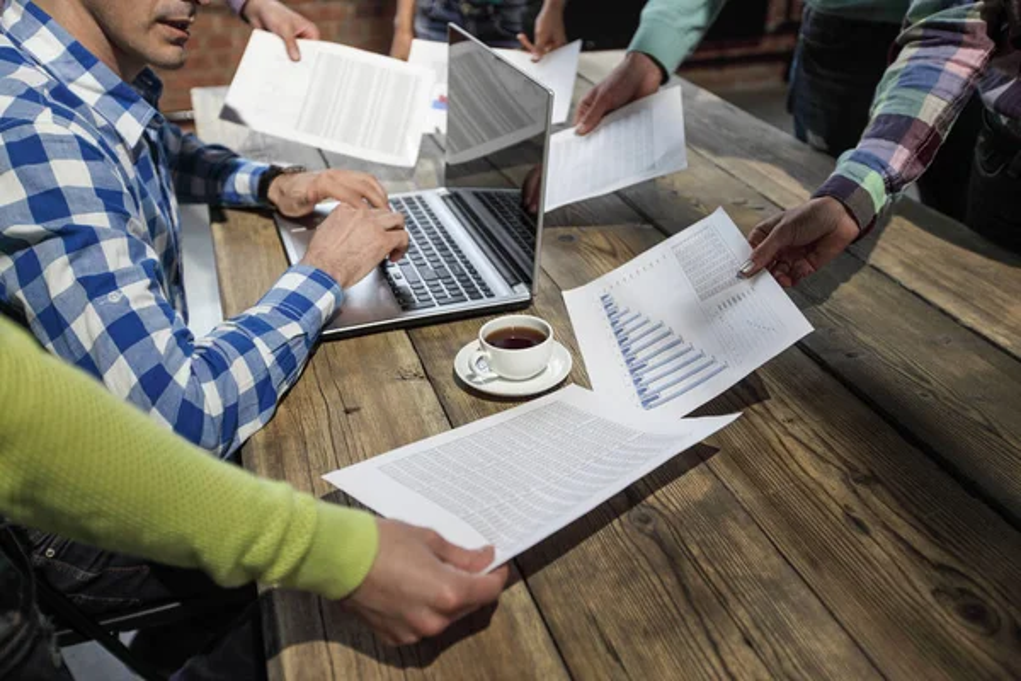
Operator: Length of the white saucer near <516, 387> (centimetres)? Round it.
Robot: 11
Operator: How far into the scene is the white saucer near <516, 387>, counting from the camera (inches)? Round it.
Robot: 49
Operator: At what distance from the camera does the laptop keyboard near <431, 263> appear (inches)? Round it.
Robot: 58
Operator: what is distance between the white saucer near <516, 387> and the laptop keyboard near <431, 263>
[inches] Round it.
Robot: 11
